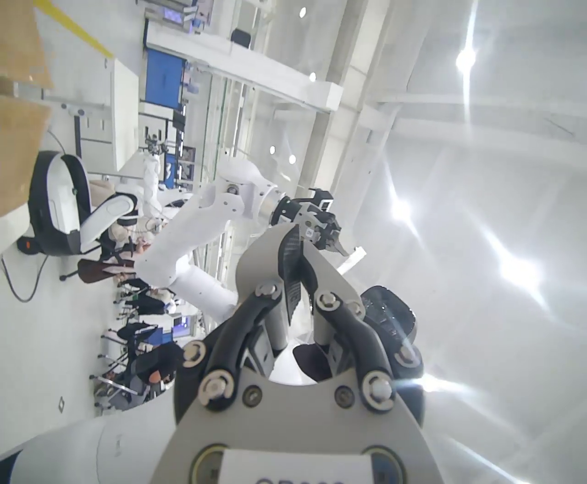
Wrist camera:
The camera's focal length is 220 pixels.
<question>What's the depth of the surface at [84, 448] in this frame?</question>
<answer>about 1.2 feet</answer>
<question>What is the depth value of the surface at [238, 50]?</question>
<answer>about 13.9 feet</answer>
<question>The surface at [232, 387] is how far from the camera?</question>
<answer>about 0.2 feet</answer>
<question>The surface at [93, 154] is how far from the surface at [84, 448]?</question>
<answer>about 9.4 feet</answer>
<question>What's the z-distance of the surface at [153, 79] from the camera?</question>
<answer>about 14.2 feet</answer>
